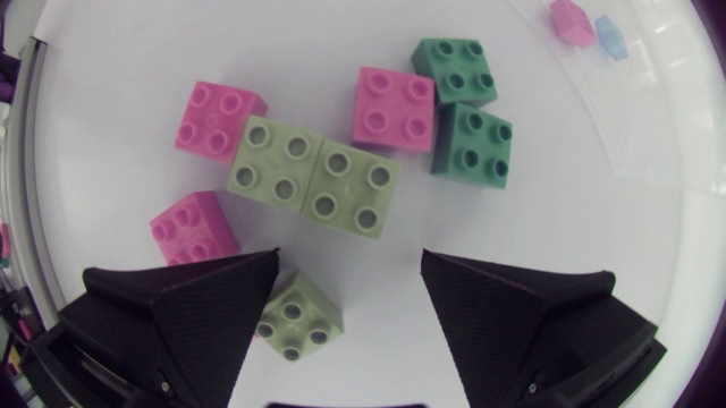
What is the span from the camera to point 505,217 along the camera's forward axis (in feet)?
0.400

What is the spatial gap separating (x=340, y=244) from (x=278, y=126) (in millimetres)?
58

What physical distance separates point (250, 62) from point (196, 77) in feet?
0.101

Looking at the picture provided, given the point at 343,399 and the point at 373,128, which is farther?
the point at 343,399

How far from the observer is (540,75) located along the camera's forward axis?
0.122m

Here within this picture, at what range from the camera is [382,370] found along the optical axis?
119 mm

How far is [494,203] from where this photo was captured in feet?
0.397

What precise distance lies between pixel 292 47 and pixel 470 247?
13.5cm

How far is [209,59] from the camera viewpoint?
107 mm

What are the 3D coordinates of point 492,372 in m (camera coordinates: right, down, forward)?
(0.039, 0.050, 0.050)

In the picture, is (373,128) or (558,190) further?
(558,190)

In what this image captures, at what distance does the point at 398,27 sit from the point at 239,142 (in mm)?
97

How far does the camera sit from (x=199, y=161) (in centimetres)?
10.9

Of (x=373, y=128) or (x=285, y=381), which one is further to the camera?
(x=285, y=381)

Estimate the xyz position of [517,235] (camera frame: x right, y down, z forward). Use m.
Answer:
(0.093, 0.025, 0.123)

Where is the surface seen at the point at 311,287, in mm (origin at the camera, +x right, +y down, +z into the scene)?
(-18, 43, 108)

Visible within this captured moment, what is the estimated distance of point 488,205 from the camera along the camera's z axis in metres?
0.121

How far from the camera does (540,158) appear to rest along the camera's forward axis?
0.123 meters

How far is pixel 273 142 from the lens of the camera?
0.302 ft

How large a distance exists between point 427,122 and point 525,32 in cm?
12.4

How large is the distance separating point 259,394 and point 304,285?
0.094 metres
